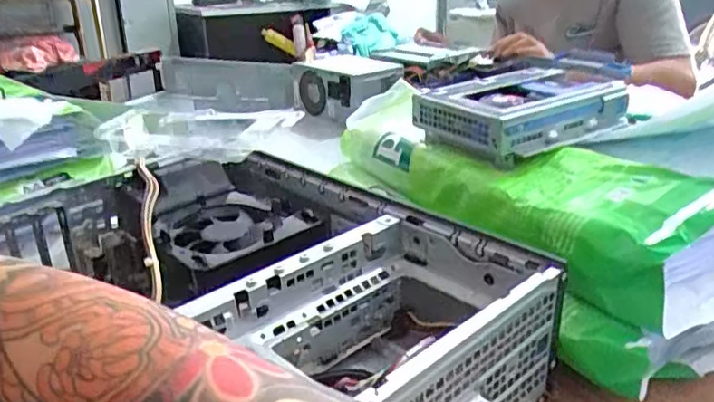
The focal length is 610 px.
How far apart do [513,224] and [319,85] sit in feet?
2.237

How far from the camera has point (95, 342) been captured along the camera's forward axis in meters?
0.228

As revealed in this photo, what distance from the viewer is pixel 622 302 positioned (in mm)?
370

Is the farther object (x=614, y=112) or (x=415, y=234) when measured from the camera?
(x=614, y=112)

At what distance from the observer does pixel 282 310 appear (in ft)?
1.233

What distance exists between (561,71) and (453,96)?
0.151 m

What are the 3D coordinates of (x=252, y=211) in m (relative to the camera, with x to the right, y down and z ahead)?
(-0.090, 0.009, 0.523)

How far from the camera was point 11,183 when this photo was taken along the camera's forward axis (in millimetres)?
619

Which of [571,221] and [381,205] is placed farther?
[381,205]

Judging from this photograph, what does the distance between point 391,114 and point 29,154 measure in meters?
0.375

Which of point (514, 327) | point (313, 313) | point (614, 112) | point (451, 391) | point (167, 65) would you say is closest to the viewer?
point (451, 391)

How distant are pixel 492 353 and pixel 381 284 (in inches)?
4.64

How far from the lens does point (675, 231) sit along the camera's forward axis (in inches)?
14.35

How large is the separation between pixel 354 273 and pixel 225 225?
13.4 cm

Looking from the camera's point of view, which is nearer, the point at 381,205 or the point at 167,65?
the point at 381,205

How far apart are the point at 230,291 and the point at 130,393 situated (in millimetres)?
147

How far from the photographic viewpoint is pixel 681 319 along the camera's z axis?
1.250 ft

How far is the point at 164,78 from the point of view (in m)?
1.536

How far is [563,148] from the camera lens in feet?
1.657

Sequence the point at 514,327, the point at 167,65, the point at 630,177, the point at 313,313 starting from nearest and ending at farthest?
the point at 514,327, the point at 313,313, the point at 630,177, the point at 167,65

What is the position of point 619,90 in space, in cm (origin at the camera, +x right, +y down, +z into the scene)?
(24.2, -10.1, 56.1)

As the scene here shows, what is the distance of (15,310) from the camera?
0.794 feet

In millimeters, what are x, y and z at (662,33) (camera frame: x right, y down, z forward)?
(632, -346, 1259)
